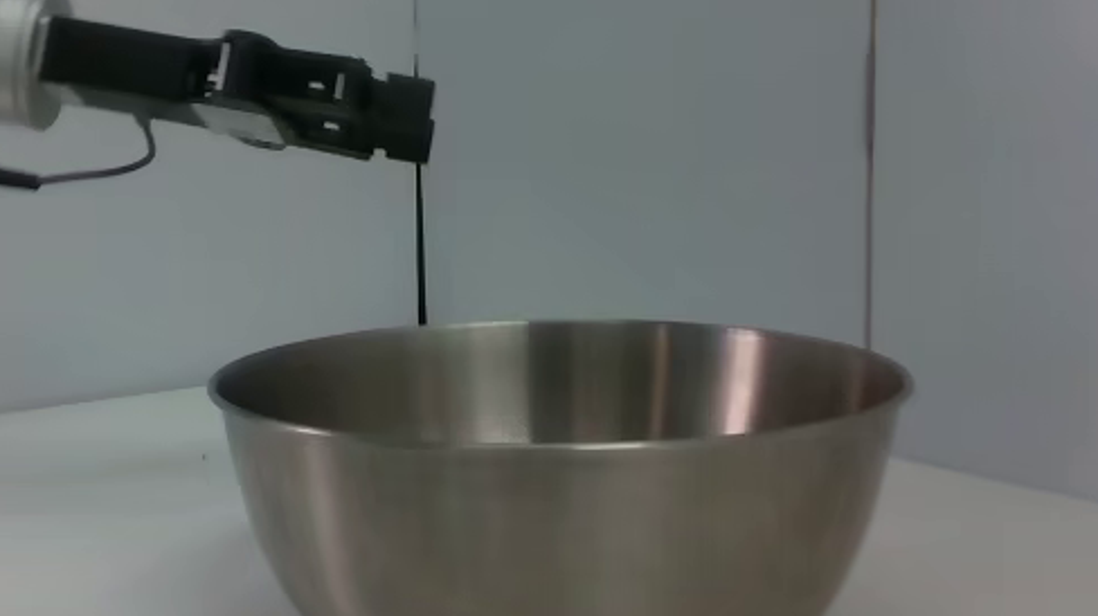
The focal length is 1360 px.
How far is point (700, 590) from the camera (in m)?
0.357
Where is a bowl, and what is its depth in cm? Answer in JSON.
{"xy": [523, 515], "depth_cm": 34.6}
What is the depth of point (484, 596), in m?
0.358
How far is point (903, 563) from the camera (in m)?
0.525
